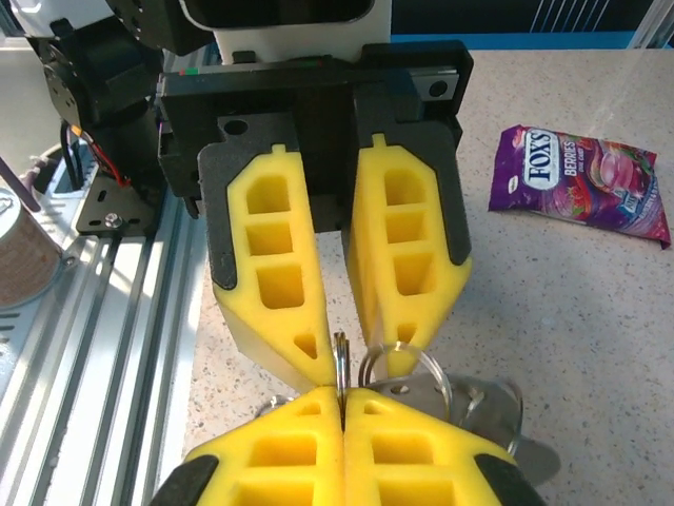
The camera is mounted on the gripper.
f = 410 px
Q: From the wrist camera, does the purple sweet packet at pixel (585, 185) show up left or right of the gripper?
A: Right, that's it.
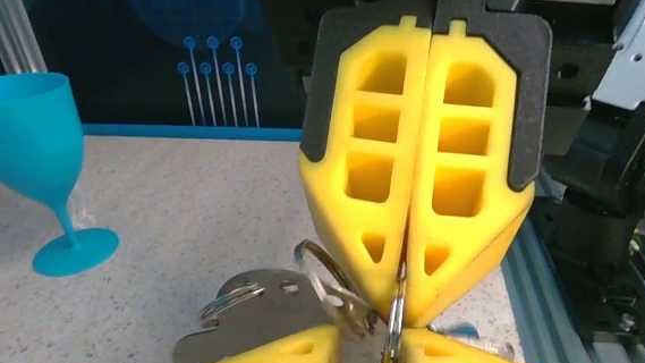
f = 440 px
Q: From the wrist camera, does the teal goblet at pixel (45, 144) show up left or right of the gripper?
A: Left, that's it.
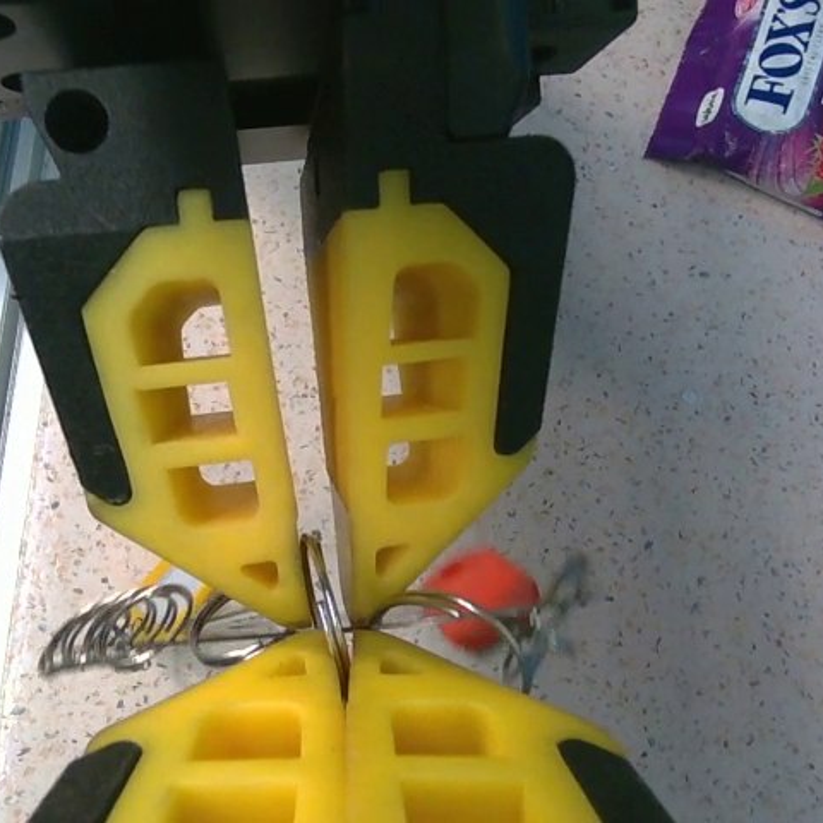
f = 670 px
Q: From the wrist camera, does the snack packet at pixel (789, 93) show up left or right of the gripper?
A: Right, that's it.
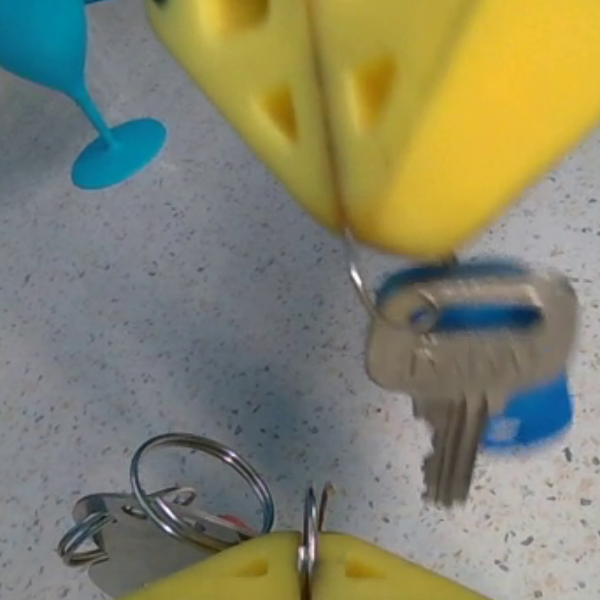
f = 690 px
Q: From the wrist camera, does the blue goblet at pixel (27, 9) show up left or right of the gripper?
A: Left, that's it.
